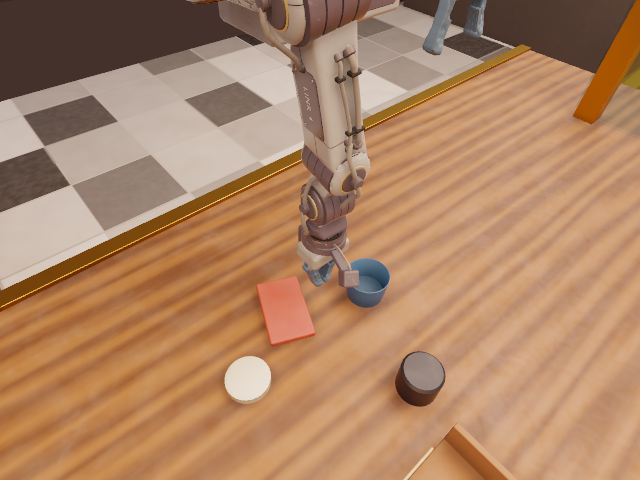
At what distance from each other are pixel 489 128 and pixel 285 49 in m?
0.985

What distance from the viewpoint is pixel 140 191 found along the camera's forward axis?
2.361 m

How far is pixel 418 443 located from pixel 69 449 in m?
0.499

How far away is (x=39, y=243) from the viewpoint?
2.066 metres

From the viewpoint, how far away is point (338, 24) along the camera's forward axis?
13.36 inches

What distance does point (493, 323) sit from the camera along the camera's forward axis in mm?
727

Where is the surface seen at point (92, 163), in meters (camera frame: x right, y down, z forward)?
(-1.434, -0.482, 2.526)

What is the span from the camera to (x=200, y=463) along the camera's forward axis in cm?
56.0

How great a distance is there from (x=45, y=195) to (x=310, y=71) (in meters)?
2.497

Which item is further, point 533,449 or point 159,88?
point 159,88

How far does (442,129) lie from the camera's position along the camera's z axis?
1.162m

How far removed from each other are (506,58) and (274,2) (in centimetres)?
145.6

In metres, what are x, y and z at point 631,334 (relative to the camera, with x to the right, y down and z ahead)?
(0.560, 0.170, 0.721)

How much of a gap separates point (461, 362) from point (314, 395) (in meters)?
0.254

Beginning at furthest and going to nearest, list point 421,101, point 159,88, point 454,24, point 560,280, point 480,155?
point 454,24 > point 159,88 > point 421,101 > point 480,155 > point 560,280

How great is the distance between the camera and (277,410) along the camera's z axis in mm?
612

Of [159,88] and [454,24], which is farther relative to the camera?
[454,24]

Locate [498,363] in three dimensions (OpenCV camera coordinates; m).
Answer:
(0.301, 0.208, 0.675)

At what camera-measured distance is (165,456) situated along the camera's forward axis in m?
0.565

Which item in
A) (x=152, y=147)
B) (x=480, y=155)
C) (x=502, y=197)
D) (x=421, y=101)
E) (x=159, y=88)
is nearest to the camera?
(x=502, y=197)

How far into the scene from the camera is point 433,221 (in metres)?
0.902

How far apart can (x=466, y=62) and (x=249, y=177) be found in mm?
3464
